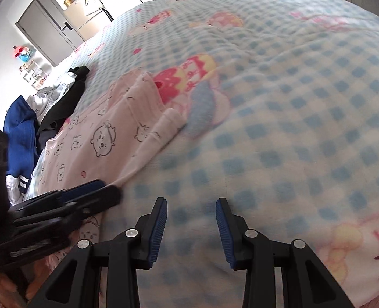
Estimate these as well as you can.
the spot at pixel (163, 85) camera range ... 25 cm.
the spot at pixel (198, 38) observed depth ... 30 cm.
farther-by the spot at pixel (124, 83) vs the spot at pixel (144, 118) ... 6 cm.
